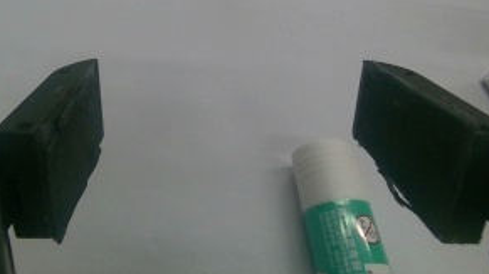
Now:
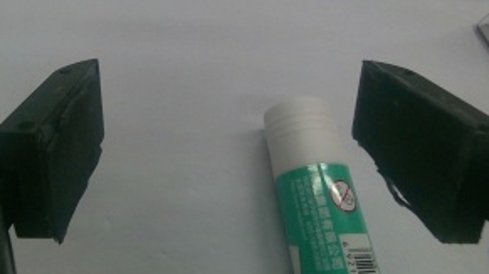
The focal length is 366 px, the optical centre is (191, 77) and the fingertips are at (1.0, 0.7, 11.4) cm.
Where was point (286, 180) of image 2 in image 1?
[314, 213]
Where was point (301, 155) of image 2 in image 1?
[328, 191]
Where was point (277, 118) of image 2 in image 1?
[304, 157]
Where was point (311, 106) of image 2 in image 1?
[335, 148]
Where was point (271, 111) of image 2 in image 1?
[299, 151]
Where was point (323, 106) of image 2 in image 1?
[346, 148]
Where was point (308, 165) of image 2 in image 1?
[334, 200]
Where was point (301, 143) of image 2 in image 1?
[327, 180]
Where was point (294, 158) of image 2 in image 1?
[322, 194]
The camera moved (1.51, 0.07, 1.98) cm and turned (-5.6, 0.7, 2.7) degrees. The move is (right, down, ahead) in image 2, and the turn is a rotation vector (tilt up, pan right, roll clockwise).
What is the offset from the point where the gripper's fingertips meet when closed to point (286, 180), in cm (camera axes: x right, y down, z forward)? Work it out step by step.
Same point in image 1: (314, 213)
Lens distortion: small
Without the rotation = (314, 213) rotated by (5.6, -0.7, -2.7) degrees = (311, 168)
Shift in x = 311 − 286 = 25 px
Pixels from centre = 311 − 191 = 120 px
Depth = (focal length × move right − pixels from centre × move ahead) ÷ shift = (366 × 1.51 − 120 × 1.98) ÷ 25 = (552.66 − 237.6) ÷ 25 = 315.06 ÷ 25 = 12.6 cm
Right of the camera = (x − centre x) × depth ÷ focal length = (286 − 191) × 12.6 ÷ 366 = 3.3 cm
Down from the camera = (y − centre y) × depth ÷ focal length = (180 − 77) × 12.6 ÷ 366 = 3.5 cm
From the fingertips = (right, down, depth) − fingertips = (3.3, 3.5, 12.6) − (1.0, 0.7, 11.4) = (2.3, 2.8, 1.2) cm
Between the fingers? no
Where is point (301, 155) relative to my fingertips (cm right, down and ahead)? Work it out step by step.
Same point in image 1: (328, 191)
Lens distortion: small
Without the rotation = (328, 191) rotated by (5.6, -0.7, -2.7) degrees = (324, 146)
Shift in x = 324 − 301 = 23 px
Pixels from centre = 324 − 191 = 133 px
Depth = (focal length × move right − pixels from centre × move ahead) ÷ shift = (366 × 1.51 − 133 × 1.98) ÷ 23 = (552.66 − 263.34) ÷ 23 = 289.32 ÷ 23 = 12.6 cm
Right of the camera = (x − centre x) × depth ÷ focal length = (301 − 191) × 12.6 ÷ 366 = 3.8 cm
Down from the camera = (y − centre y) × depth ÷ focal length = (155 − 77) × 12.6 ÷ 366 = 2.7 cm
From the fingertips = (right, down, depth) − fingertips = (3.8, 2.7, 12.6) − (1.0, 0.7, 11.4) = (2.8, 2.0, 1.2) cm
Between the fingers? no
